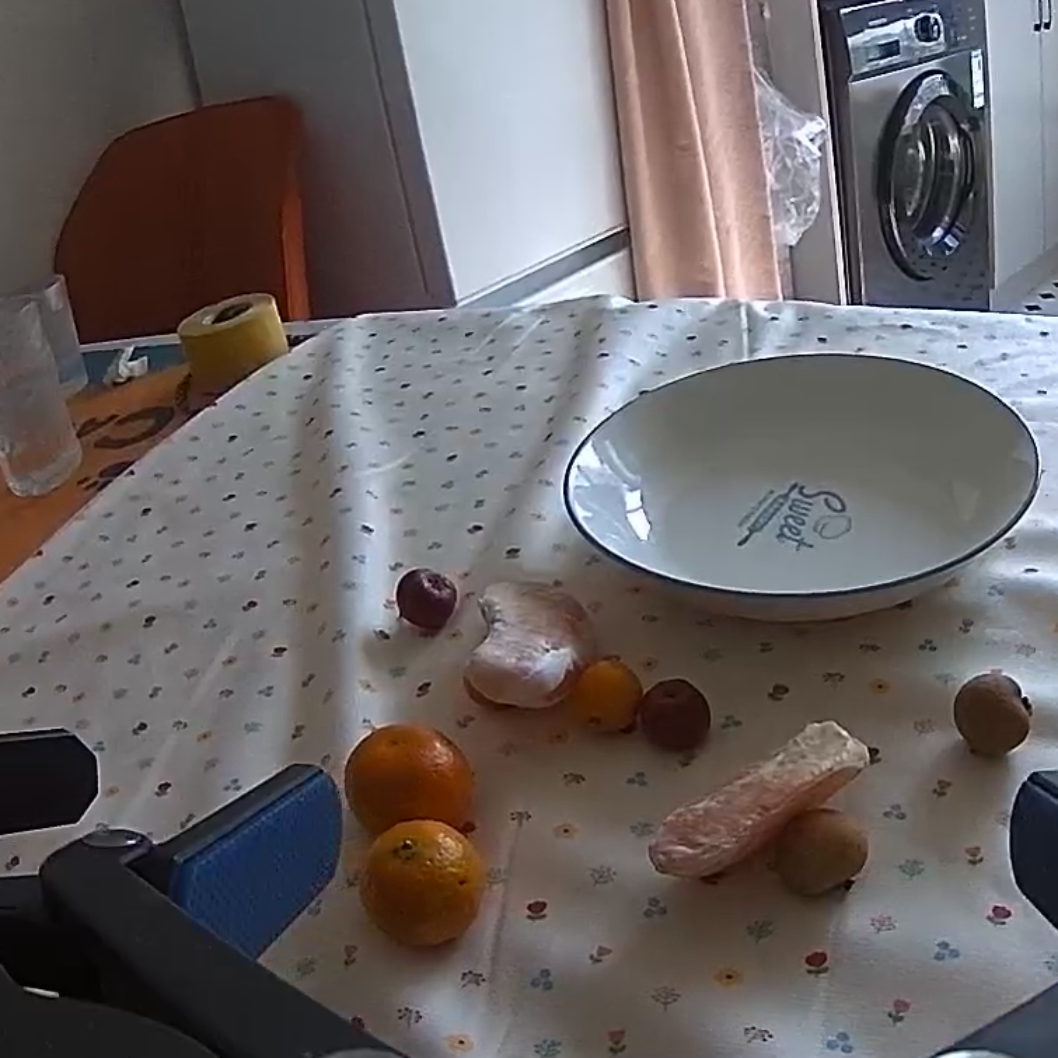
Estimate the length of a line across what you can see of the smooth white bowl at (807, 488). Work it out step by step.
Physical span: about 20.2 cm
Opposite edges: (570, 512), (1037, 463)
Span in pixels = sqrt((1037 - 570)^2 + (512 - 463)^2) = 470 px
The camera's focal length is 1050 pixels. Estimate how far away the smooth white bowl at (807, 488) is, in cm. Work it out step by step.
Depth = focal length * physical span / span in pixels = 1050 * 20.2 / 470 = 45.1 cm
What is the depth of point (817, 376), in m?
0.532
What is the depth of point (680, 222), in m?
1.476
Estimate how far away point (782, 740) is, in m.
0.365
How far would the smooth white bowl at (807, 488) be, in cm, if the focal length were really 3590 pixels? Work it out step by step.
Depth = focal length * physical span / span in pixels = 3590 * 20.2 / 470 = 154.3 cm
